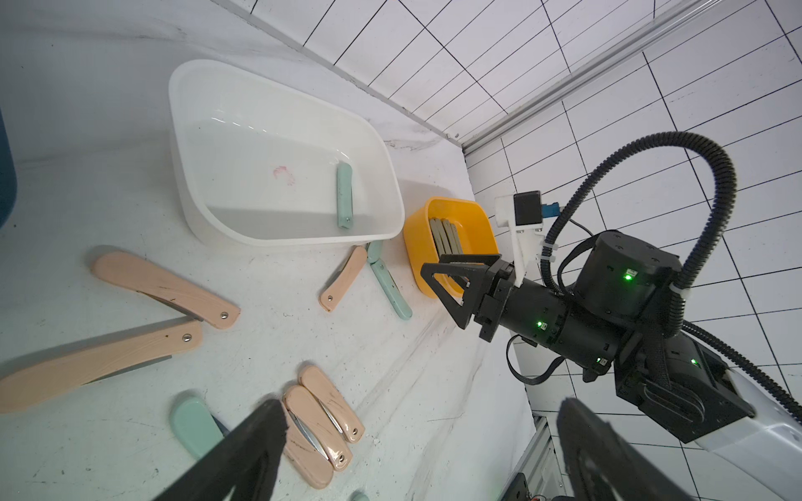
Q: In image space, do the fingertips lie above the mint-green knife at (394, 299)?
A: No.
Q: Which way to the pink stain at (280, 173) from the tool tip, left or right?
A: Left.
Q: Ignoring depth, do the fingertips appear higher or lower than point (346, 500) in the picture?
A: Higher.
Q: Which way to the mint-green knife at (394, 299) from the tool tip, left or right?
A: Left.
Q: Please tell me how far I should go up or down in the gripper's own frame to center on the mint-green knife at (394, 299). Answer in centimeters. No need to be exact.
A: 16 centimeters down.
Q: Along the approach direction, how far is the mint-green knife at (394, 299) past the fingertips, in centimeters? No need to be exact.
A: ~28 centimeters.
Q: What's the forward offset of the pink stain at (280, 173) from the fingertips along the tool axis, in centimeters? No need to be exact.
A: ~28 centimeters.
